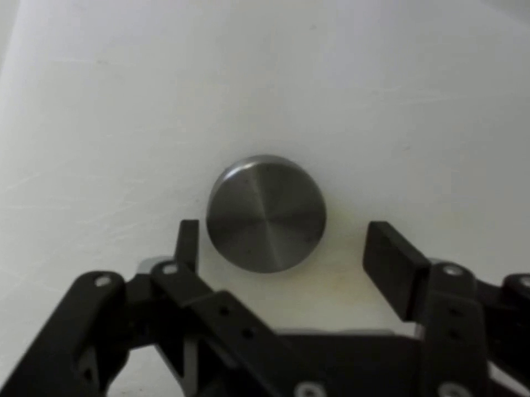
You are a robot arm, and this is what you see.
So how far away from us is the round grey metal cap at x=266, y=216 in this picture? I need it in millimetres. 150 millimetres
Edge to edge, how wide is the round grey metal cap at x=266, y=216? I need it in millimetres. 44 millimetres
